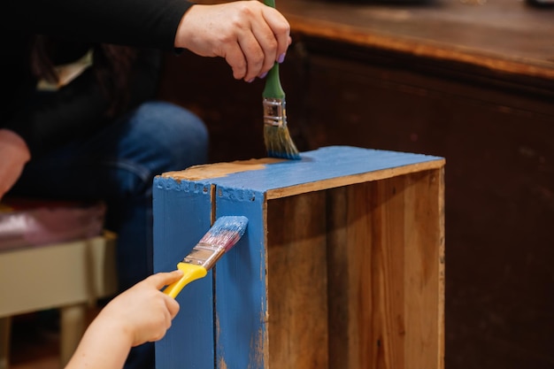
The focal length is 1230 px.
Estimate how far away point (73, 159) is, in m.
2.151
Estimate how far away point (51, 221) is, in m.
2.109
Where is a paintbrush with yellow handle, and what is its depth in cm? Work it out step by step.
Position in the image: (209, 250)
Opposite edges: (167, 294), (242, 216)
Span in the image = sqrt((242 - 167)^2 + (294 - 216)^2) = 108 px
True span ≈ 13.0 cm
Depth = focal length * true span / span in the image = 1230 * 13.0 / 108 = 148.1 cm
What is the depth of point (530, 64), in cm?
202.5
